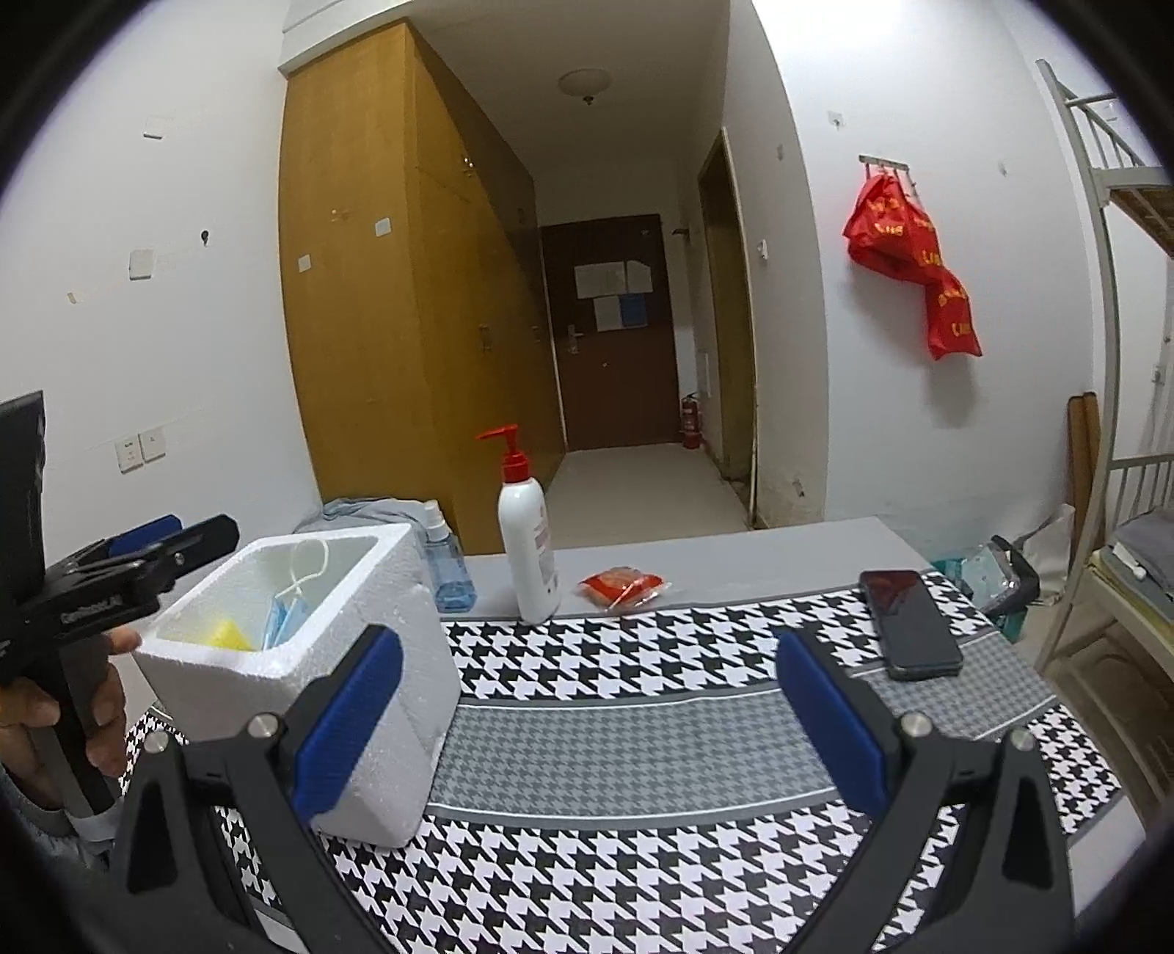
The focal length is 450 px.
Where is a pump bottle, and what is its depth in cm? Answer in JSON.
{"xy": [525, 543], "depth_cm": 41.9}
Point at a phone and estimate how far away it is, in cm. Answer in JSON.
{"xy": [910, 624], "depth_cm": 32.7}
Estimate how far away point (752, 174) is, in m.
1.383
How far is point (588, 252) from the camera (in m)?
3.423
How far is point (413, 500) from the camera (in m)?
1.541
